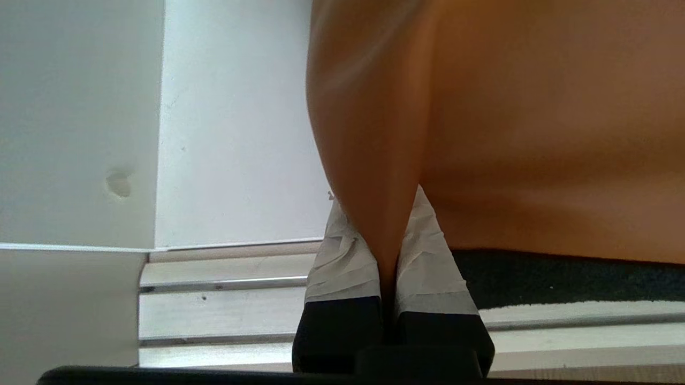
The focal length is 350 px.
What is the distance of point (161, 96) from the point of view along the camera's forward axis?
0.264 meters

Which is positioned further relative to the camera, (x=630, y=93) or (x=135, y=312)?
(x=135, y=312)

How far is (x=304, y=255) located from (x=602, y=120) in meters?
0.195

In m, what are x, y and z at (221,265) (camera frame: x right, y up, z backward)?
(-0.092, -0.052, -0.260)

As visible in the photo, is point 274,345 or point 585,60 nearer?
point 585,60

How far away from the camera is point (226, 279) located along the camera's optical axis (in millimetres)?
258

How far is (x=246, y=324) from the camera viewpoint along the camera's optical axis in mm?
255

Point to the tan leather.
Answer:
(385, 161)

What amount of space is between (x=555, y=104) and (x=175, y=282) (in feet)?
0.878

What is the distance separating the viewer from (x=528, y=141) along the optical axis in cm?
17.8

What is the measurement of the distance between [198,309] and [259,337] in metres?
0.050

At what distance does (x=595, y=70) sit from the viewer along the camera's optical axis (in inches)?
6.72

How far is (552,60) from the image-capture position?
6.62 inches

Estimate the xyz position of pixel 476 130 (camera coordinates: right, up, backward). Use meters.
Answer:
(0.065, 0.032, -0.176)

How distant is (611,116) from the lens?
0.177 m

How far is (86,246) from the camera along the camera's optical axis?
0.643 ft

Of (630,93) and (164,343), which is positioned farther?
(164,343)

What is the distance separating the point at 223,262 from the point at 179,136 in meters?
0.101
